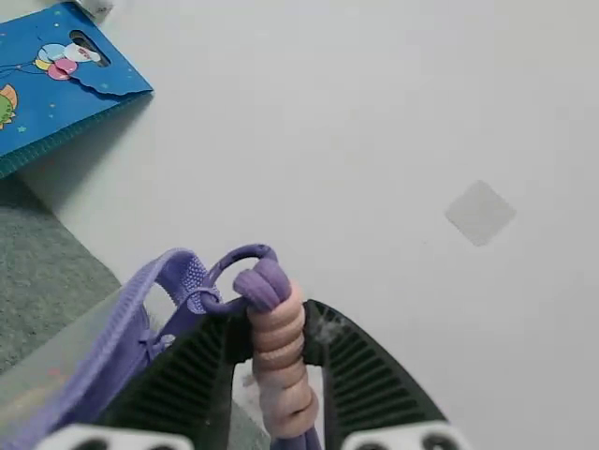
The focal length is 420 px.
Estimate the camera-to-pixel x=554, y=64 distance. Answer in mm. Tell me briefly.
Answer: The distance between the lens and pixel x=554, y=64 is 468 millimeters.
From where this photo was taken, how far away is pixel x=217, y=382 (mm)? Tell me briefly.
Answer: The distance from the camera to pixel x=217, y=382 is 96 millimeters.
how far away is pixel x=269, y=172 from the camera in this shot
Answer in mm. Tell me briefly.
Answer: From where the picture was taken, pixel x=269, y=172 is about 523 millimeters away.
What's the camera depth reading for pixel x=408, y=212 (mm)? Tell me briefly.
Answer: The depth of pixel x=408, y=212 is 489 millimeters.
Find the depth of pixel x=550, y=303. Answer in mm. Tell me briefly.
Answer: The z-distance from the camera to pixel x=550, y=303 is 455 millimeters.
